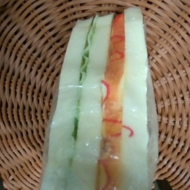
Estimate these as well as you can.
Out of the sandwich at 99,151 and pixel 40,35, which is closer in?

Looks like the sandwich at 99,151.

Out of pixel 82,170 and pixel 63,79, which is closer in?

Looks like pixel 82,170.

Please estimate how far pixel 40,35 lies from the sandwich at 99,151. [cm]

roughly 11.4 cm

Estimate how far from the lens pixel 181,93 is. [cm]

20.0 cm.

What depth does the camera see pixel 189,24 at in cm?

18.8 cm.

Straight-line distance, pixel 63,79 to pixel 189,24 in cm?

roughly 10.2 cm

What distance separates pixel 21,72 from the camera in cm?

Somewhere near 20.7 cm.

Is pixel 35,72 less than 50 cm out from the lens? Yes or no?

Yes

